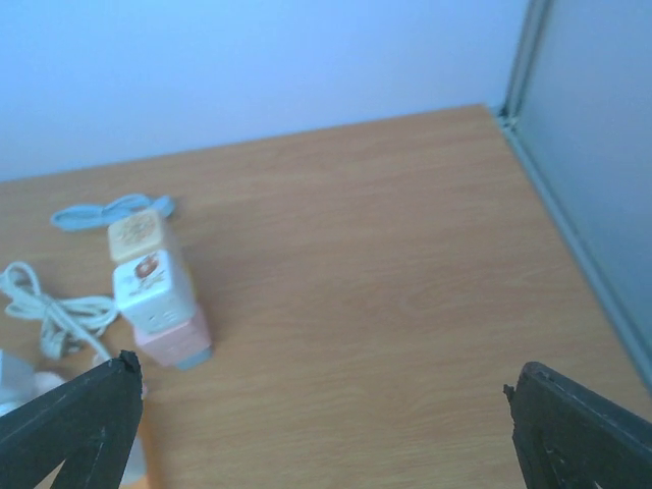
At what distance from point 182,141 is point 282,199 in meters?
0.244

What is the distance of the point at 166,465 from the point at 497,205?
0.514 m

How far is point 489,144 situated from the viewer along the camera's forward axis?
634mm

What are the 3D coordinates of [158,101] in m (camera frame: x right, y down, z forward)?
(-0.271, -0.230, 0.655)

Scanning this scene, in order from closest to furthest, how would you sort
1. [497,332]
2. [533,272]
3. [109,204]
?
[497,332]
[533,272]
[109,204]

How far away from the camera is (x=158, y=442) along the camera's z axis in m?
0.423

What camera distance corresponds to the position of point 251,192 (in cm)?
64.2

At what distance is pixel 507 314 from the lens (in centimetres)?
45.8

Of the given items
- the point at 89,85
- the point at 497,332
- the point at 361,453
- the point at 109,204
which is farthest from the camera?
the point at 109,204

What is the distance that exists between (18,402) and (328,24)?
1.983ft

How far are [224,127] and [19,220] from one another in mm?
384

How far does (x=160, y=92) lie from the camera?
64.2 cm

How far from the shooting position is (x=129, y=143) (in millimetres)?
714

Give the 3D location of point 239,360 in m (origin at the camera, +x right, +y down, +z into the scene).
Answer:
(-0.097, 0.139, 0.468)

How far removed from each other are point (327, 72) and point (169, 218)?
34.2 cm

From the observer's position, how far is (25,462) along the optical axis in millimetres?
63

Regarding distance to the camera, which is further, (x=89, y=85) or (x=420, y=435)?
(x=89, y=85)

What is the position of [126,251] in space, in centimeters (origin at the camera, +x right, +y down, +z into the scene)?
(-19.8, 1.0, 40.3)

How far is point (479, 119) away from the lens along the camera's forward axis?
26.55 inches

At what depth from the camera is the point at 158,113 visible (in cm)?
67.2

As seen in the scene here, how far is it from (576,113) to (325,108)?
0.376 m

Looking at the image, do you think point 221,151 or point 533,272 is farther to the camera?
point 221,151

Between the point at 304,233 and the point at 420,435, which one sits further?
the point at 304,233
